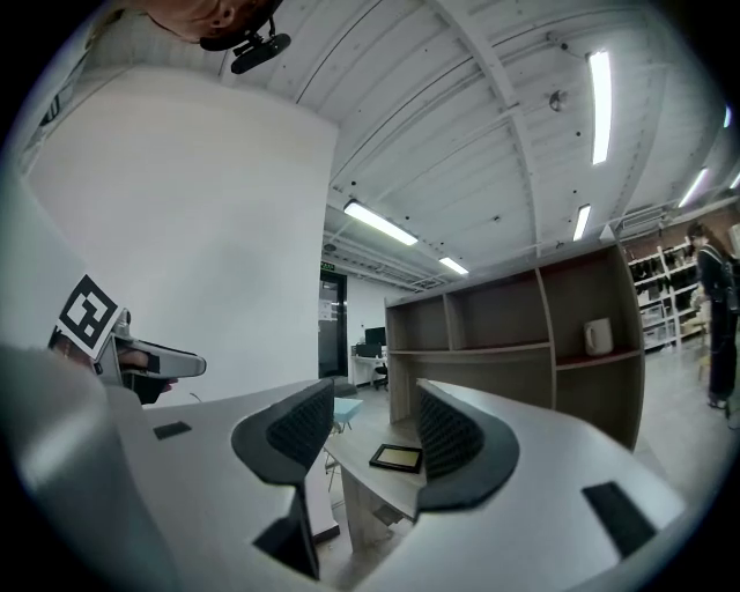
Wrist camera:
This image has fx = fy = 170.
depth reading for the surface at x=304, y=248 ... 78.2 centimetres
range to the surface at x=411, y=399 ... 78.8 centimetres
straight-line distance the surface at x=380, y=182 to the surface at x=304, y=248 ... 164.6 centimetres
the surface at x=296, y=316 compared to the surface at x=508, y=222, nearer ... the surface at x=296, y=316
